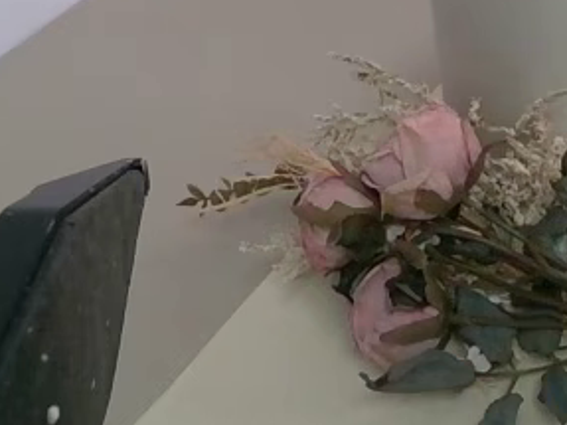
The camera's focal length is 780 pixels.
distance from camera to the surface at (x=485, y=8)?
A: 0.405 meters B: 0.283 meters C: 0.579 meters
B: 0.283 meters
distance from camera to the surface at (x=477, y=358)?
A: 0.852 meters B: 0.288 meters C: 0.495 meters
B: 0.288 meters
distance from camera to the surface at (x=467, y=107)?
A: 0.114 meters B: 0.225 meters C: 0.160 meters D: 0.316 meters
D: 0.316 meters
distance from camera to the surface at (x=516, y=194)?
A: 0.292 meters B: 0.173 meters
A: 0.292 meters
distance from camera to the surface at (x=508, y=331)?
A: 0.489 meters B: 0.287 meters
B: 0.287 meters
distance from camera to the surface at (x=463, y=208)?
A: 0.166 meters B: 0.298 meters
B: 0.298 meters
